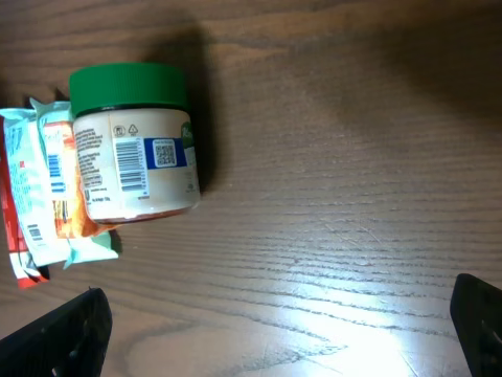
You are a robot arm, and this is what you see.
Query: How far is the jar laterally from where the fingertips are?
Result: Left 0.075 m.
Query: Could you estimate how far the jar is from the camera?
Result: About 0.180 m.
